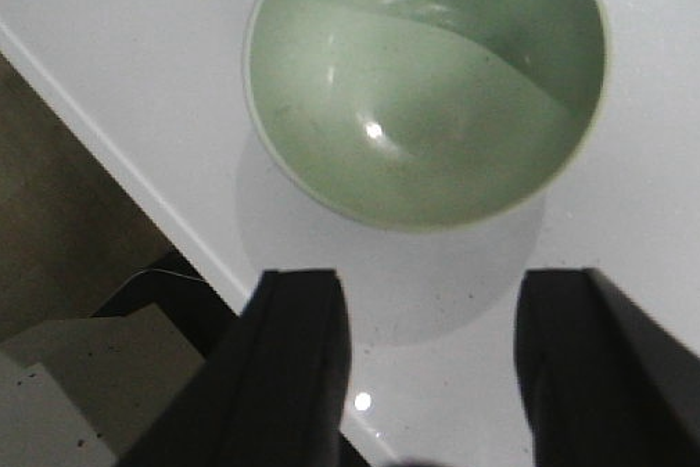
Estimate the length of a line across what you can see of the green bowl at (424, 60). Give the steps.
Physical size ≈ 12.8 cm
Opposite edges: (246, 60), (605, 60)
Size in pixels = 605 - 246 = 359 px
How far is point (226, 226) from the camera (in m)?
0.302
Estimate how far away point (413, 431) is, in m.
0.278
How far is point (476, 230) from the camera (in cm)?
29.4
